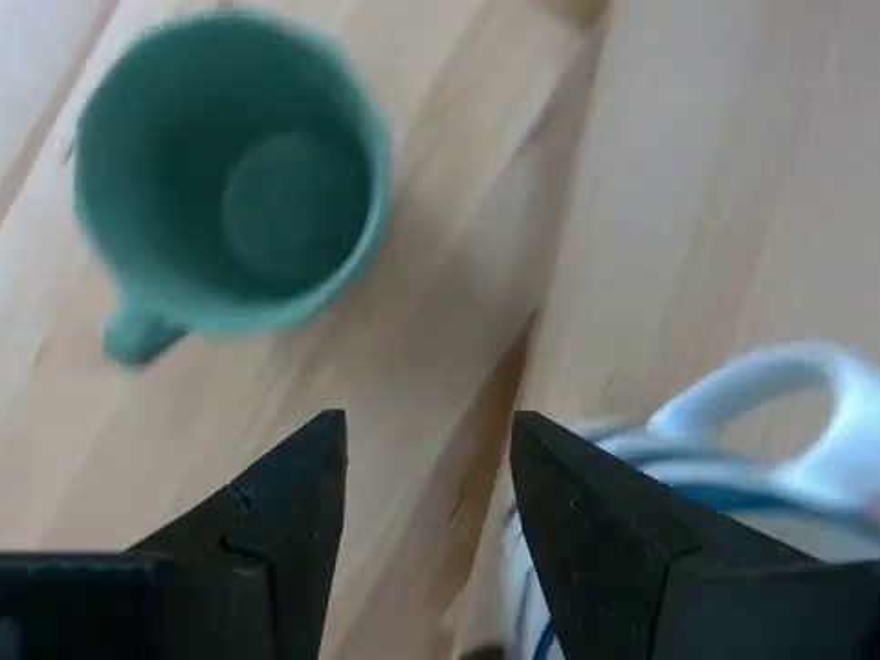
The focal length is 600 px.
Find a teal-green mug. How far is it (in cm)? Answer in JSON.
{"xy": [235, 147], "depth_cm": 23.7}
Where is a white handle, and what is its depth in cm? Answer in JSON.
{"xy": [849, 468], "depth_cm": 10.2}
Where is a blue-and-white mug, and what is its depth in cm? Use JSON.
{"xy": [805, 497], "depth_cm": 10.4}
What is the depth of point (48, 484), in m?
0.28
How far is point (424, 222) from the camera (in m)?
0.25
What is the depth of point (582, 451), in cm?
8.7
